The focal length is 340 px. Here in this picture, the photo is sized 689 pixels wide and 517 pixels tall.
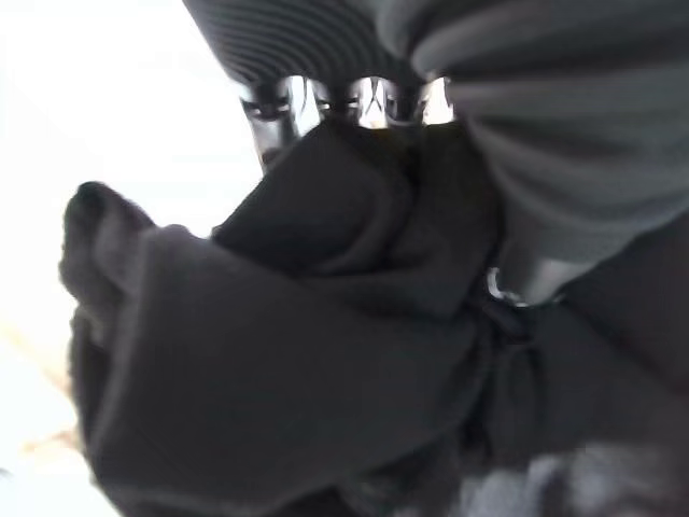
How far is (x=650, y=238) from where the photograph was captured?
10.8 cm

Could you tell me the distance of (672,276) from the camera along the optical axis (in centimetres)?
10.7

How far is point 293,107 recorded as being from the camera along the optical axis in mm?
87

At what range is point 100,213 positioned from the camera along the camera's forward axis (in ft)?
0.22

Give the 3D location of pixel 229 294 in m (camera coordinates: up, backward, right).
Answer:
(-0.003, -0.058, -0.021)

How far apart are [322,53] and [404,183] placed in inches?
1.11

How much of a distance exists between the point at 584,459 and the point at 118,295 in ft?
0.45

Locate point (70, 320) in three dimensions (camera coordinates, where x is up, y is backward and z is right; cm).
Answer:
(-0.8, -6.5, -5.4)

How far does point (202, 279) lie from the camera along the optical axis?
0.06 m

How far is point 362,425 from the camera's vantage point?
62mm

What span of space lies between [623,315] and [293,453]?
9.9 cm

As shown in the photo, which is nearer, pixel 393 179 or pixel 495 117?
pixel 495 117

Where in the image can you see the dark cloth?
(269, 378)

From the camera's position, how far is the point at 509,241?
0.228 feet

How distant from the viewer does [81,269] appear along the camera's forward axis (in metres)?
0.06

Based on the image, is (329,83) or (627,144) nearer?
(627,144)

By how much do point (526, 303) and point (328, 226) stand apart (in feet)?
0.18
